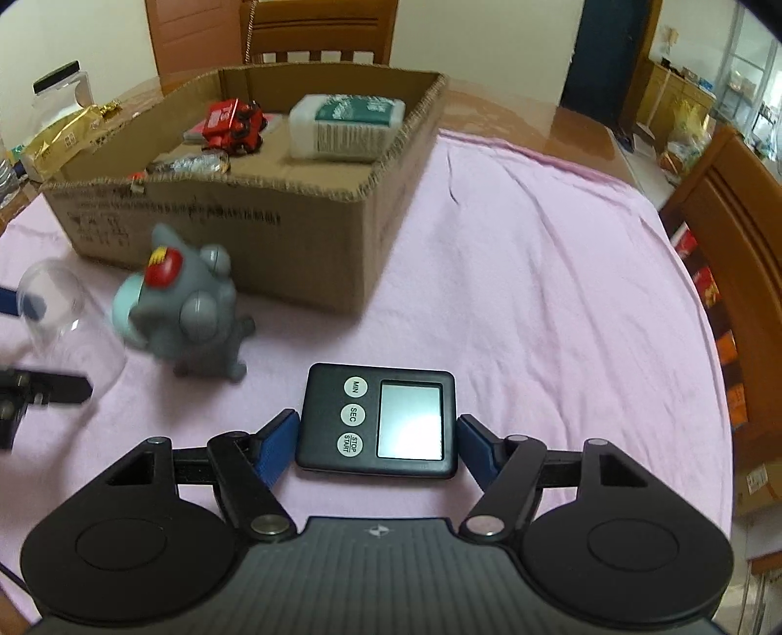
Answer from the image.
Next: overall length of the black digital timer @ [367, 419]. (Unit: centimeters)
Looks like 5.9 cm.
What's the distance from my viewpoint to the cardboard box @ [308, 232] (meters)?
Roughly 0.147 m.
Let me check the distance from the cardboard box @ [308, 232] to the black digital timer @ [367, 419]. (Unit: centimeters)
Looks like 8.0 cm.
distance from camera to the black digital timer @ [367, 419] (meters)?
Its depth is about 0.135 m.
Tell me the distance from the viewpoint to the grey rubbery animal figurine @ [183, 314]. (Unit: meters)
Close to 0.124 m.
